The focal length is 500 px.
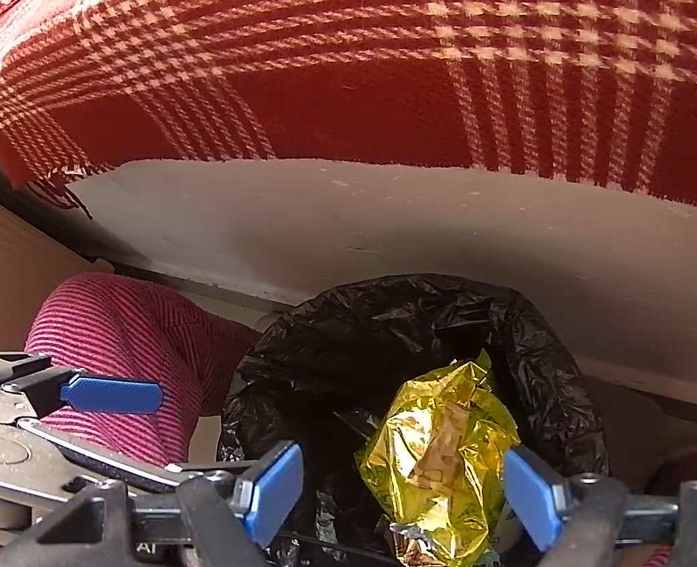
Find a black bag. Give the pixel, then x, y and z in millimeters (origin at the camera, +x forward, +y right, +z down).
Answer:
[347, 334], at (397, -1, 40)

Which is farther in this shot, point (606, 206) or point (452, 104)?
point (606, 206)

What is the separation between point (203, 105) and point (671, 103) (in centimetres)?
23.7

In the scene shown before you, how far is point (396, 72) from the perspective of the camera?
0.195 m

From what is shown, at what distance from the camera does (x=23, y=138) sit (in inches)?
14.54

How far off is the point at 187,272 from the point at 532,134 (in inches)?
30.06

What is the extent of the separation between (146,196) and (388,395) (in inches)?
15.37

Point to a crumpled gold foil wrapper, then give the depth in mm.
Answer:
[441, 462], 339 mm

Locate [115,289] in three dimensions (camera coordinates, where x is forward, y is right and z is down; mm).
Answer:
(413, -208, 1)

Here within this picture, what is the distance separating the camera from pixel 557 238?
1.112ft

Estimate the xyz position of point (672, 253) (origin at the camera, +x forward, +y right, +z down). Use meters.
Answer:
(0.282, 0.213, -0.025)

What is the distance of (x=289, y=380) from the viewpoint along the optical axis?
1.354 ft

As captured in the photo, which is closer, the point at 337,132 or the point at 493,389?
the point at 337,132

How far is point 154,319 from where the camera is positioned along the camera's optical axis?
1.373ft

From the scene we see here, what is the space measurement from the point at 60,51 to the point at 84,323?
21.3cm

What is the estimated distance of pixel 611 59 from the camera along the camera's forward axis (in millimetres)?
141

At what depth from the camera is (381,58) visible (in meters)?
0.190

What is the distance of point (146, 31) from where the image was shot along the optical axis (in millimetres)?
220

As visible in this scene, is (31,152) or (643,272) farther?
(31,152)
